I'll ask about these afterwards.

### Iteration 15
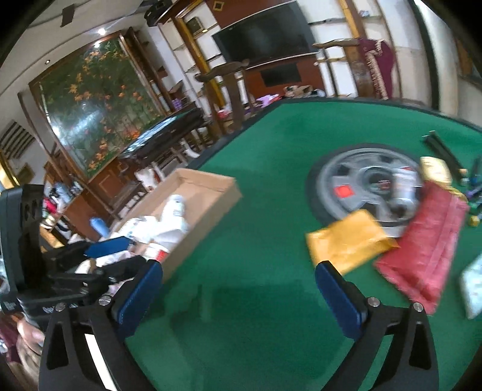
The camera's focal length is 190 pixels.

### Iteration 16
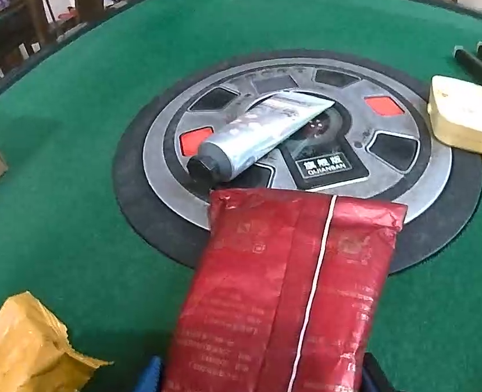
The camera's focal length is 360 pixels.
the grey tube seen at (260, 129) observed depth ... 188 millimetres
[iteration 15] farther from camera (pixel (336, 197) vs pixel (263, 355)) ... pixel (336, 197)
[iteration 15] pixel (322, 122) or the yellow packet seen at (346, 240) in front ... the yellow packet seen at (346, 240)
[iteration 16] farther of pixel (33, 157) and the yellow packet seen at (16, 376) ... pixel (33, 157)
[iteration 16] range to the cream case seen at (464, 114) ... 182 millimetres
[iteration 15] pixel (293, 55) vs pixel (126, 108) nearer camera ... pixel (293, 55)
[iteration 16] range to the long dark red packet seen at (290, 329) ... 102 millimetres
